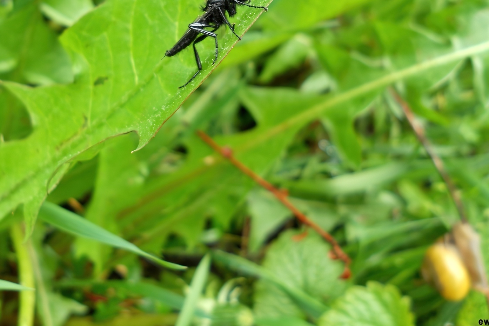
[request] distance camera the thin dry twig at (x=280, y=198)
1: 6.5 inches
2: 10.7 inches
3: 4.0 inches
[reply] 3: 4.0 inches
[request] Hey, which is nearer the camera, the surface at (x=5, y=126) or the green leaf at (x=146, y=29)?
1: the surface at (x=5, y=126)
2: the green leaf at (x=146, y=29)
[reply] 2: the green leaf at (x=146, y=29)
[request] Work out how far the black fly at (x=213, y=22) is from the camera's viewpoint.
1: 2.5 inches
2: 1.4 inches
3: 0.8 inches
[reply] 1: 2.5 inches
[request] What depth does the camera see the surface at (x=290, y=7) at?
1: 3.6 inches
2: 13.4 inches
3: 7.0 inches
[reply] 1: 3.6 inches
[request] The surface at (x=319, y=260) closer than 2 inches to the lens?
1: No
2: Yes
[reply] 1: No
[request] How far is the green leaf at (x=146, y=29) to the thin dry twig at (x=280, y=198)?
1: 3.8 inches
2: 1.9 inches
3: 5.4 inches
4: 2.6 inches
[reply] 2: 1.9 inches
